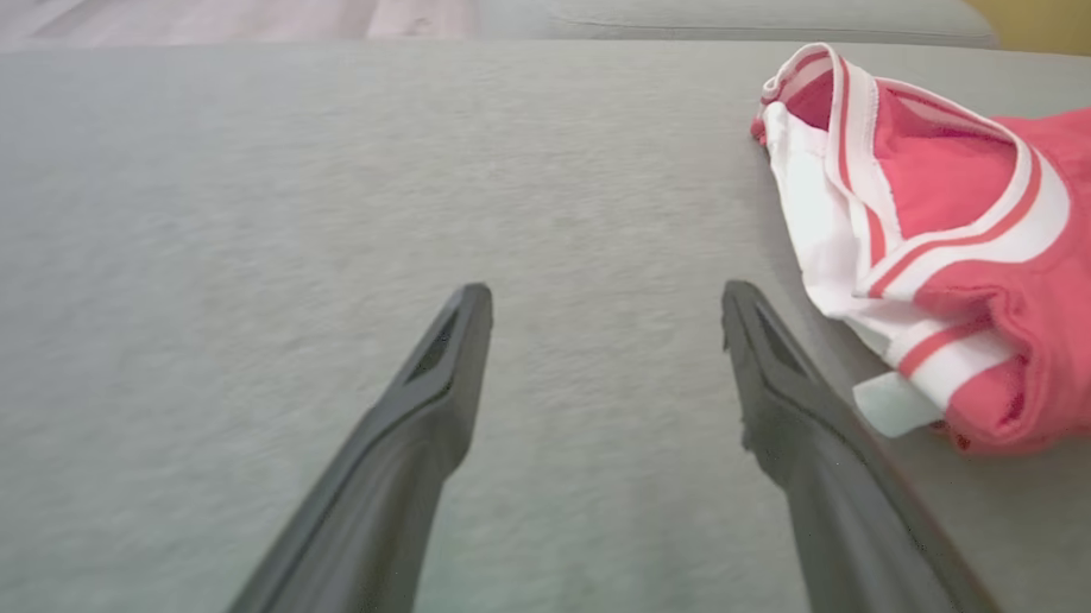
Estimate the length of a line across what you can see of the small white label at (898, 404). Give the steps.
True span ≈ 1.5 cm
Opposite edges: (886, 374), (909, 432)
Apparent span = √((909 - 886)² + (432 - 374)²) = 62 px
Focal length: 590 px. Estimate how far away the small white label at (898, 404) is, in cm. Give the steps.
Distance = focal length · true span / apparent span = 590 · 1.5 / 62 = 14.3 cm
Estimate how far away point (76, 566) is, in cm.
11.0
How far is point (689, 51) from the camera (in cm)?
34.4
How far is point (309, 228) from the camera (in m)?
0.19
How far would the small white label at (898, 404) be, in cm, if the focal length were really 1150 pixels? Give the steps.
Distance = focal length · true span / apparent span = 1150 · 1.5 / 62 = 27.8 cm
